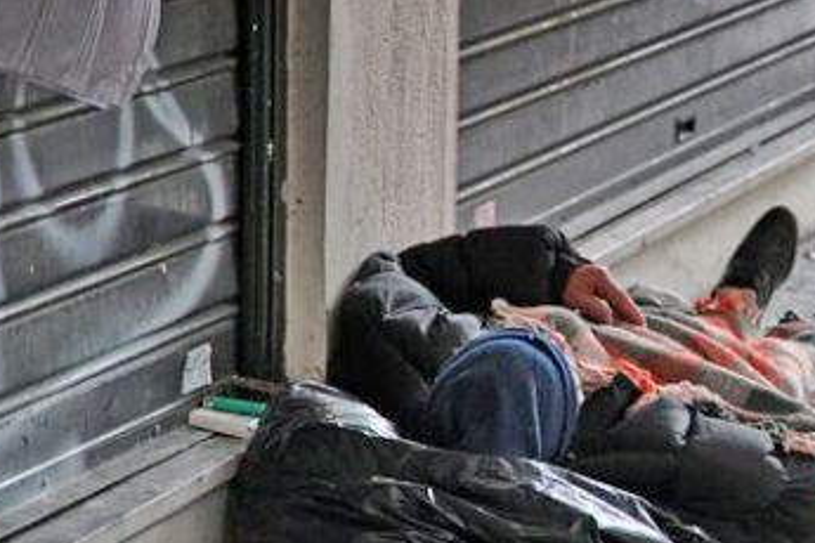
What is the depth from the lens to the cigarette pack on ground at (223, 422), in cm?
960.6
